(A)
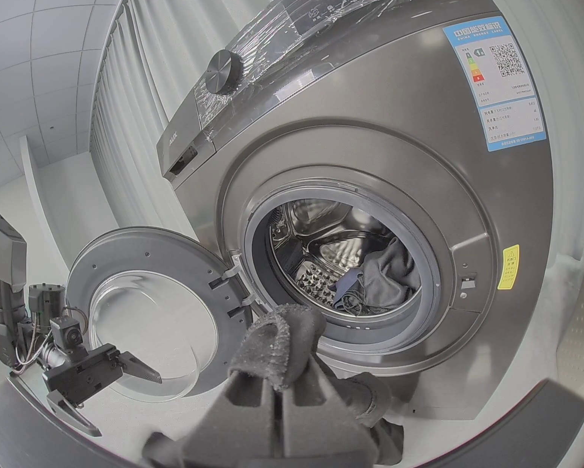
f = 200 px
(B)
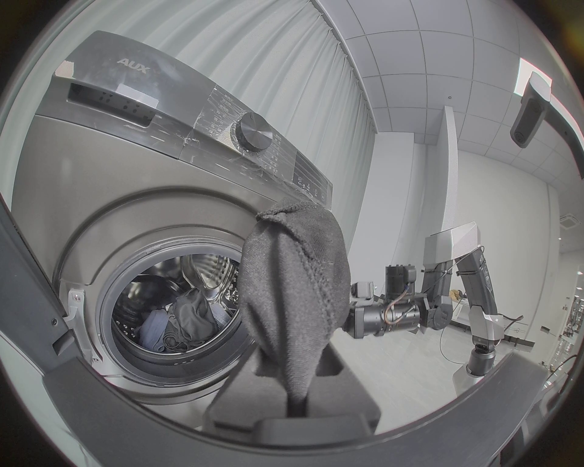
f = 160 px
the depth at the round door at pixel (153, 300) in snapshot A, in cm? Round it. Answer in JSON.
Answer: {"value_cm": 33}
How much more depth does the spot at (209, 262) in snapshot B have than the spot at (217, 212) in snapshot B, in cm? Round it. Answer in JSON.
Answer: {"value_cm": 32}
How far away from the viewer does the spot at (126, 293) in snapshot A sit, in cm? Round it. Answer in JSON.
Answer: {"value_cm": 31}
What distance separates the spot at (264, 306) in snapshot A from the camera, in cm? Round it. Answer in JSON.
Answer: {"value_cm": 43}
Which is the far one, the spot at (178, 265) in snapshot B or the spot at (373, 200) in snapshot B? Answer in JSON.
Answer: {"value": "spot at (373, 200) in snapshot B"}
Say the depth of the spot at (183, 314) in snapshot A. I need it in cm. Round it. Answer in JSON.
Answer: {"value_cm": 36}
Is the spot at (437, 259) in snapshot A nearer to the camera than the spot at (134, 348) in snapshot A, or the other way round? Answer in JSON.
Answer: {"value": "spot at (437, 259) in snapshot A"}
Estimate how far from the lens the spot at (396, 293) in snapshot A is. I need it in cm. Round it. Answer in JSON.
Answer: {"value_cm": 36}
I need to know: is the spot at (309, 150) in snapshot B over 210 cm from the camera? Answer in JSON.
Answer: {"value": false}
